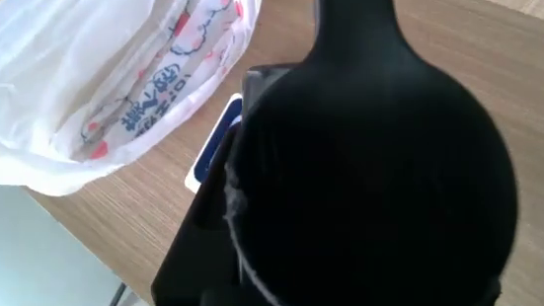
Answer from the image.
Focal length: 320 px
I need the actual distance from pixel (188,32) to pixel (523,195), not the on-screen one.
42.6 cm
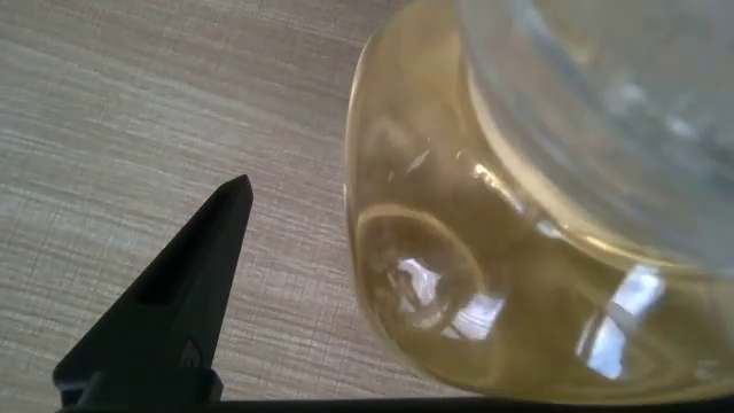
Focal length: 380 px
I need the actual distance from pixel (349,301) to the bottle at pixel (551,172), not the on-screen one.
14.1 cm
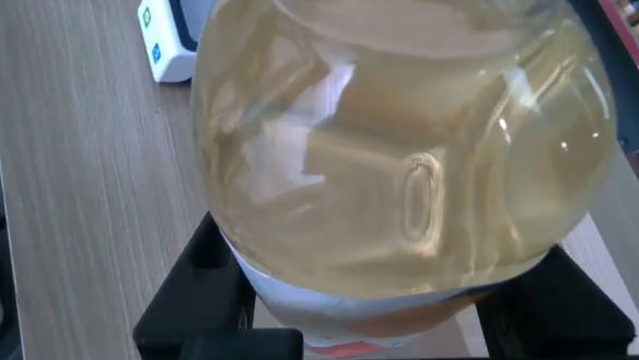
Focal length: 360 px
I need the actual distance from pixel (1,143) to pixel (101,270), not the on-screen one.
13.2 cm
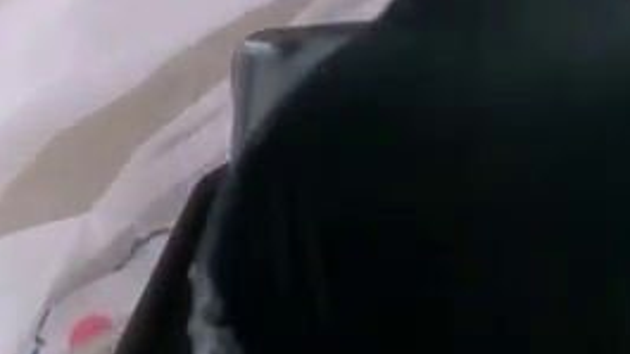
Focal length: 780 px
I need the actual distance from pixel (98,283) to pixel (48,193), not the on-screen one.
2.9 cm
